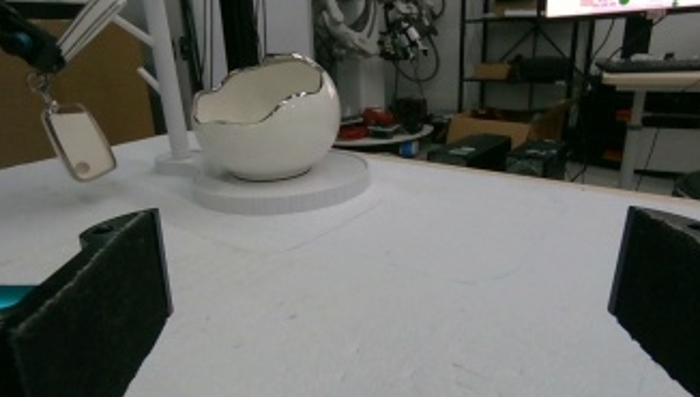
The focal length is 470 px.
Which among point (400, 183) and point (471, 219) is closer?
point (471, 219)

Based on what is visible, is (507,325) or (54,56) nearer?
(507,325)

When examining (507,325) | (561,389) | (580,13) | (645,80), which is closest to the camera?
(561,389)

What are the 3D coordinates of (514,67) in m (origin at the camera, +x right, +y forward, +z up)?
(0.931, 2.686, 0.744)

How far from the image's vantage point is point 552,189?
0.390m

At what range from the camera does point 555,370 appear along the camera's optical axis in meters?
0.185

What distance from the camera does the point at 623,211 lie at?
339 mm

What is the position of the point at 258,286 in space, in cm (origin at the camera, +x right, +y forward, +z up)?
(-5.1, 25.9, -4.9)

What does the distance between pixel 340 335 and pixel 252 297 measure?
2.41 inches

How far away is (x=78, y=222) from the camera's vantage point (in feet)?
1.232

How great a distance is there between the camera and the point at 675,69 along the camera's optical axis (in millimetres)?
1209

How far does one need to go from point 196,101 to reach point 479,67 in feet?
8.550

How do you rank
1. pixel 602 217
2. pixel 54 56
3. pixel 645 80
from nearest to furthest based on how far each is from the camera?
pixel 602 217 < pixel 54 56 < pixel 645 80

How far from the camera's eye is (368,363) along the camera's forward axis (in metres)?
0.194

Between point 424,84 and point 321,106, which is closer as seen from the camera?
point 321,106

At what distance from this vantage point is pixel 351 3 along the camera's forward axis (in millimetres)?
2386

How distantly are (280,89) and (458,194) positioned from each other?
0.668 ft

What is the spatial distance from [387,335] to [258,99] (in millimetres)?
319

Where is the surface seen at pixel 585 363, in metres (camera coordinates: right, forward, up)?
(0.095, 0.188, -0.067)

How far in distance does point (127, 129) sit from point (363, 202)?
983 millimetres

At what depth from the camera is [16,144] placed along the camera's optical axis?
1.023m

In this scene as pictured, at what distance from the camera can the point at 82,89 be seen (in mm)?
1073

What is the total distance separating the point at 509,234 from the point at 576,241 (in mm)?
40
